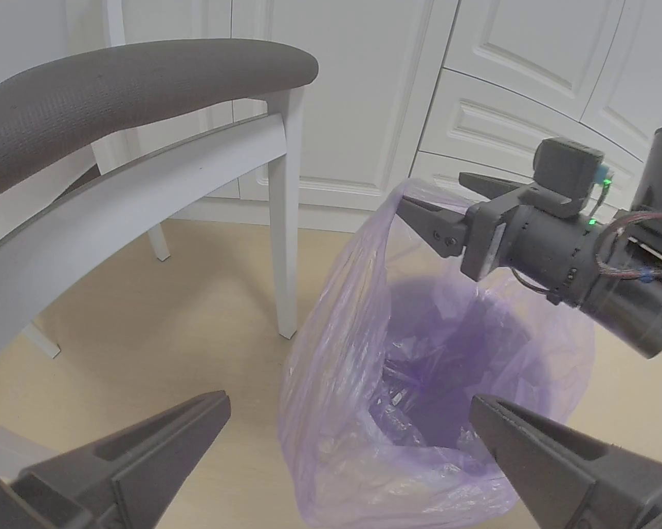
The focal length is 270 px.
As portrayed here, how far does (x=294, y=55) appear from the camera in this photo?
17.0 cm

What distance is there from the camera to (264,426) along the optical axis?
370 mm

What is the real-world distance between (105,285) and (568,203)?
77.4 centimetres

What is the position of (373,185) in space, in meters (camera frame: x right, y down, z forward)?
(0.101, -0.189, 0.617)

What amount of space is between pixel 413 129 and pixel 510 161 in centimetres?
26.4

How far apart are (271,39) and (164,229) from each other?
54.1cm

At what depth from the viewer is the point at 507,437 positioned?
0.196 ft

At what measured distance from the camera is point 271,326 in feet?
1.643

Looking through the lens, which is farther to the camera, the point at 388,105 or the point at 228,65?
the point at 388,105

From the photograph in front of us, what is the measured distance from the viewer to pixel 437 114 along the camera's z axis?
483 millimetres

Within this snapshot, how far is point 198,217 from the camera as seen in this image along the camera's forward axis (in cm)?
69.3

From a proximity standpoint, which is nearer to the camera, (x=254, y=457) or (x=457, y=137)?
(x=254, y=457)

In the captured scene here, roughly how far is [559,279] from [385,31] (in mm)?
499

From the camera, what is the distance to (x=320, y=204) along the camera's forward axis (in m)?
0.655

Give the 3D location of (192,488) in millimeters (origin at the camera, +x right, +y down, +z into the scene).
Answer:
(-203, 320, 286)

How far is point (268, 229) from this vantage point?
70.6 cm

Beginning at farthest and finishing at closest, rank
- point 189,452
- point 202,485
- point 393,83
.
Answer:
point 393,83 → point 202,485 → point 189,452

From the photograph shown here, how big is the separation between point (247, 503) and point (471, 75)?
82.5cm

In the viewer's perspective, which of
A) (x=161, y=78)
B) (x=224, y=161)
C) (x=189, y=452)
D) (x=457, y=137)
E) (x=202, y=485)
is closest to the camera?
(x=189, y=452)

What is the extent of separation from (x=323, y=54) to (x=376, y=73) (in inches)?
4.20

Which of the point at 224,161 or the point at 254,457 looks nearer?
the point at 224,161

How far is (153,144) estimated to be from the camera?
52.8cm

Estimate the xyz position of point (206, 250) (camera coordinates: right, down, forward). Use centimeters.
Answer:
(-30.7, -3.5, 62.7)
